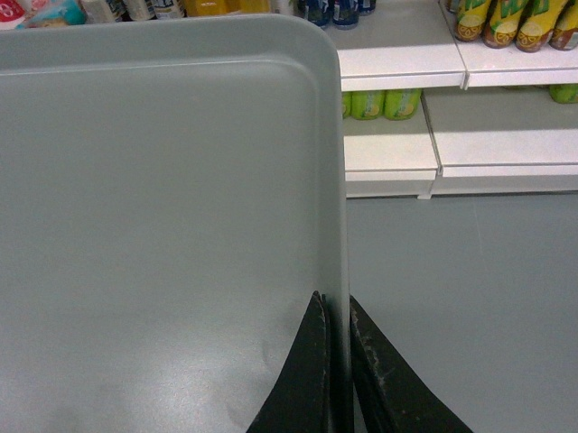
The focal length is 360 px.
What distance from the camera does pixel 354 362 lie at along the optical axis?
84mm

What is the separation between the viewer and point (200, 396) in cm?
9.7

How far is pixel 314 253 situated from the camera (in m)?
0.108

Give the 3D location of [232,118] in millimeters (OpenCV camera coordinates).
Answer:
(-25, -42, 143)

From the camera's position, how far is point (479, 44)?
2.849ft

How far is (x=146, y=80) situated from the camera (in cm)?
15.7

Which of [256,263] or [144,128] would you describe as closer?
[256,263]

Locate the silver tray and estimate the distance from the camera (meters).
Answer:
(163, 199), 0.123 meters

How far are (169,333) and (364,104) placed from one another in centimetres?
106.5

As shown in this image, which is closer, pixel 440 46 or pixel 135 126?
pixel 135 126

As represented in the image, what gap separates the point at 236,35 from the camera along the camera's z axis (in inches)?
5.97

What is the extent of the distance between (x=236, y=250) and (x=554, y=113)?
1.282 meters

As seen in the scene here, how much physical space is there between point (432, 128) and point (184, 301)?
1.102 metres

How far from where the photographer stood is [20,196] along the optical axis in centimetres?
13.0

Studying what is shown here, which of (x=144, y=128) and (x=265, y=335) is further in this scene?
(x=144, y=128)

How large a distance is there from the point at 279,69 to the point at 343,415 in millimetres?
131

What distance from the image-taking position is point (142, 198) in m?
0.125

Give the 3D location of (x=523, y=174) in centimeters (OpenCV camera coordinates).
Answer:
(62.5, -13.8, 97.8)
